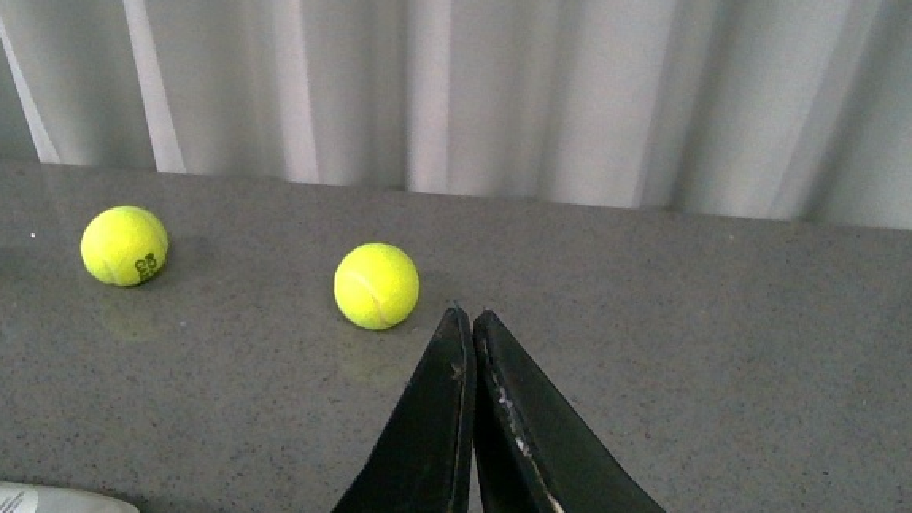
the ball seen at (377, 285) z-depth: 48.8 cm
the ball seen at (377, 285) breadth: 6.7 cm
